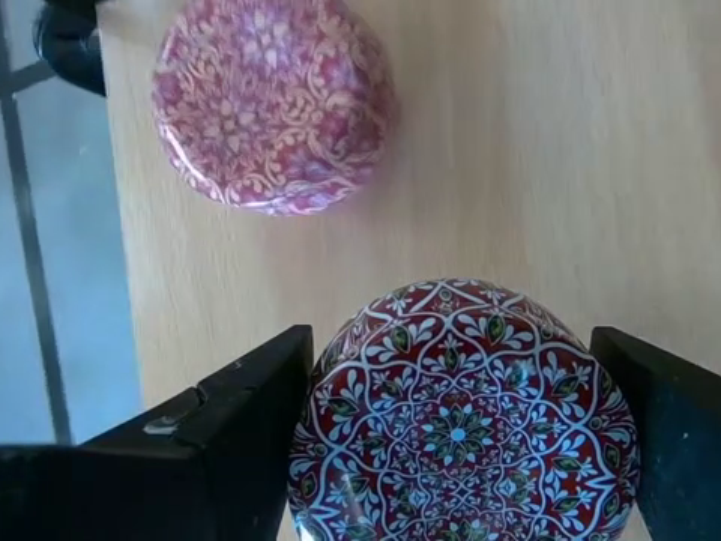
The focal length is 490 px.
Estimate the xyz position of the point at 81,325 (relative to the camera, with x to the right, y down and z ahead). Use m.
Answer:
(-0.816, 0.162, 1.521)

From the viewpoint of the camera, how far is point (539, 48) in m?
0.27

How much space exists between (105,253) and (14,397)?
577mm

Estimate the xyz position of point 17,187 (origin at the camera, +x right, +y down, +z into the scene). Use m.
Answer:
(-1.065, -0.260, 1.632)

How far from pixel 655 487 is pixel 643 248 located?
0.20m

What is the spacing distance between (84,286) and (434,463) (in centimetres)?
165.2

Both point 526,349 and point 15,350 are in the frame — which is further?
point 15,350

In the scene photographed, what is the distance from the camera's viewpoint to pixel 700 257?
0.24 meters

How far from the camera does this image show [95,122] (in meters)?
1.51

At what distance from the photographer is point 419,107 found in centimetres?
30.2

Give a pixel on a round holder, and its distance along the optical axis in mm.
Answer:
(463, 414), 83 mm

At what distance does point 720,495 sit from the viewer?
0.211 feet

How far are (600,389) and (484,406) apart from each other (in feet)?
0.07

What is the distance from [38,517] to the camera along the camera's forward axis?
4.0cm

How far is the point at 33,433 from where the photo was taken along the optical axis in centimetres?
158.6

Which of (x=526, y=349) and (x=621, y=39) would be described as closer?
(x=526, y=349)

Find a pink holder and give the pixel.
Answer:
(272, 102)

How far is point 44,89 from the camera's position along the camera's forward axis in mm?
1586

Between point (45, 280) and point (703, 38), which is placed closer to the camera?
point (703, 38)
